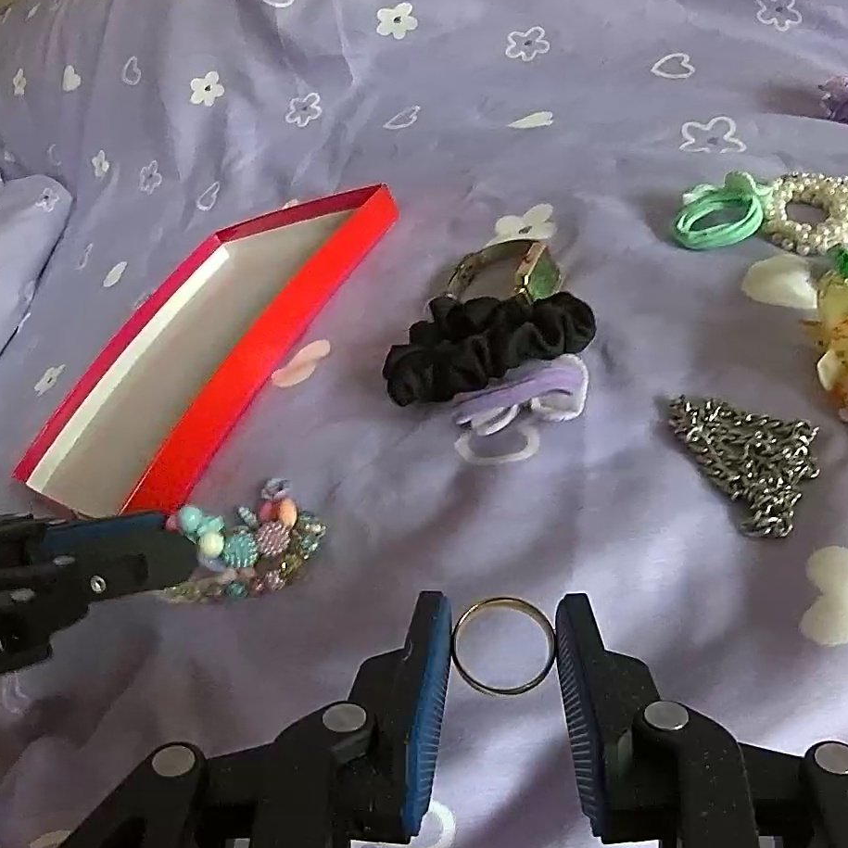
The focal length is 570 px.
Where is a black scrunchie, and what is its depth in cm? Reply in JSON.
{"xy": [467, 346], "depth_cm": 21.5}
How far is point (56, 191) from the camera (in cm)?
60.1
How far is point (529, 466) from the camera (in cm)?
19.5
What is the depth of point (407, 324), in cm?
28.4
